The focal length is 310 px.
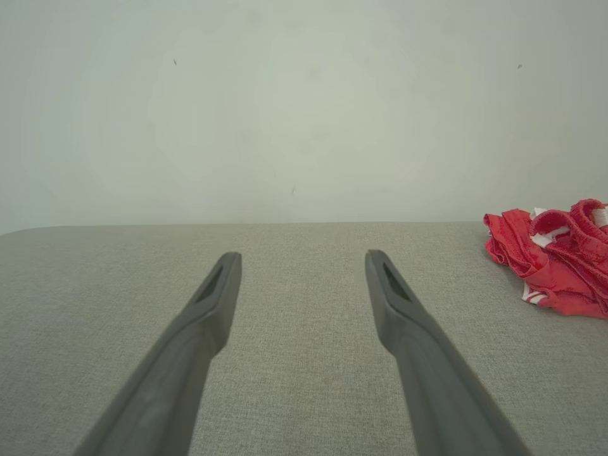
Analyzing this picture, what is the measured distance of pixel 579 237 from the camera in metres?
0.273

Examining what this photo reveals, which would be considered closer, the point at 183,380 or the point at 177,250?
the point at 183,380

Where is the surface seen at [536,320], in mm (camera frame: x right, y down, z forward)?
(205, 82, 256)

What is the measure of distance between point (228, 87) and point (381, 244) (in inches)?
15.70

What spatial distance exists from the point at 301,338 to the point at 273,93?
45.3cm

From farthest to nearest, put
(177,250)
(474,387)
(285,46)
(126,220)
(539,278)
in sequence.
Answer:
(126,220), (285,46), (177,250), (539,278), (474,387)

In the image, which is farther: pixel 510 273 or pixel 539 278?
pixel 510 273

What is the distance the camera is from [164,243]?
1.449 ft

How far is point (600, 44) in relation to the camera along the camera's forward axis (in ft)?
1.496

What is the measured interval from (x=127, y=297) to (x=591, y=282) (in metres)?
0.455

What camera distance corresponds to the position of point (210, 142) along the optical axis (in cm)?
61.7

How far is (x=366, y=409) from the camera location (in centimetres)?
20.1

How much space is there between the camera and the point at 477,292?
0.963 ft

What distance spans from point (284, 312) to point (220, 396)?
92mm

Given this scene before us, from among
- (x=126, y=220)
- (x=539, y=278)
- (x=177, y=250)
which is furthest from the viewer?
(x=126, y=220)

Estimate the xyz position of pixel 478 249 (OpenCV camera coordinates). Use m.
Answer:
(0.212, 0.026, 0.366)

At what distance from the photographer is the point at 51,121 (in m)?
0.652

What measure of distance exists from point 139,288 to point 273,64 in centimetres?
42.0

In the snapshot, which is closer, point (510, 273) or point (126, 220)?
point (510, 273)

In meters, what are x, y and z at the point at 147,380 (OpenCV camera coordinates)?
(-0.032, 0.031, 0.060)

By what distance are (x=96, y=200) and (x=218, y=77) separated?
407 millimetres

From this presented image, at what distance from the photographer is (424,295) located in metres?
0.294

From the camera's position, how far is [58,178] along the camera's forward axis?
2.314 feet
